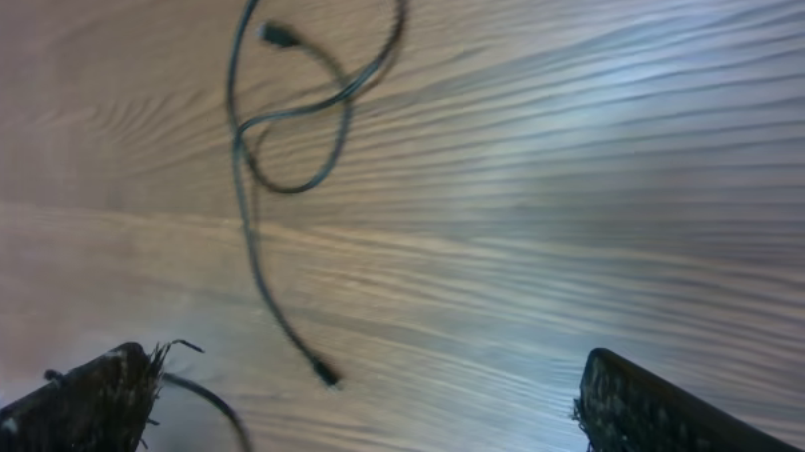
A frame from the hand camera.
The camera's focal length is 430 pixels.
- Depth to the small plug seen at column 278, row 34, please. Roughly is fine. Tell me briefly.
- 34 centimeters or so.
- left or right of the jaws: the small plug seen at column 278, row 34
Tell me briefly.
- Left, that's it.
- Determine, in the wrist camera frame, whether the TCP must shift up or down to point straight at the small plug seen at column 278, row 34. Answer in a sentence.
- That's a move up.
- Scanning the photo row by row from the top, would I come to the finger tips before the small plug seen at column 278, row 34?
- No.
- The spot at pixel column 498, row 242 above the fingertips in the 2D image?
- Yes.
